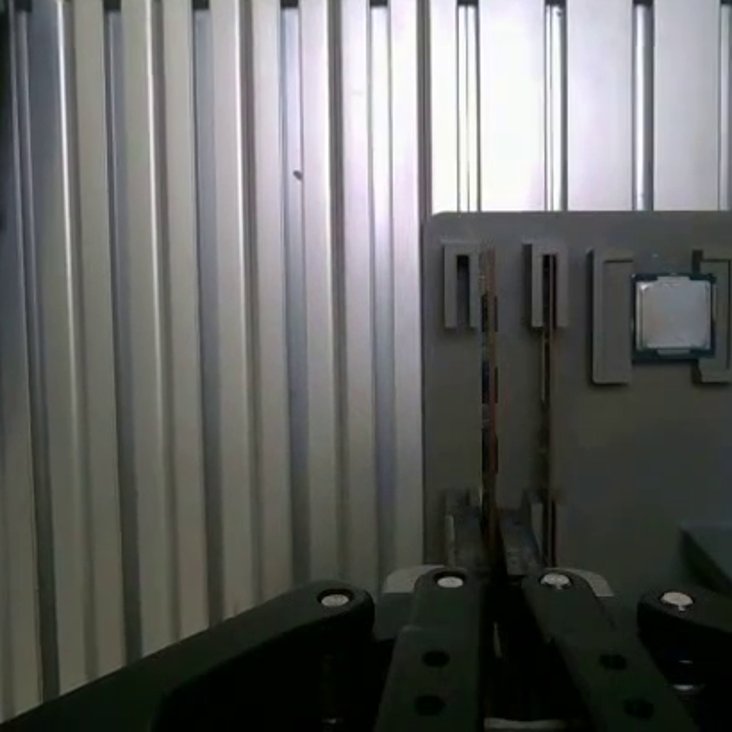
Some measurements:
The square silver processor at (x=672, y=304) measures 3.3 cm across.
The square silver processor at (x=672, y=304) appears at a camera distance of 30.1 cm.
